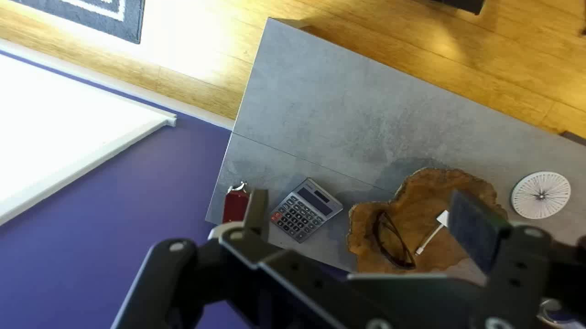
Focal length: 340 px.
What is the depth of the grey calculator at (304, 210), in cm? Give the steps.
Real size: about 9.9 cm
Edges: (288, 194), (320, 226)
Size in the image = sqrt((320 - 288)^2 + (226 - 194)^2) = 45 px
Distance from the camera = focal length * real size / size in the image = 340 * 9.9 / 45 = 74.8 cm
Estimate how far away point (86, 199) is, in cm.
75.4
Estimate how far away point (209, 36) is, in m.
1.365
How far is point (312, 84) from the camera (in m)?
0.614
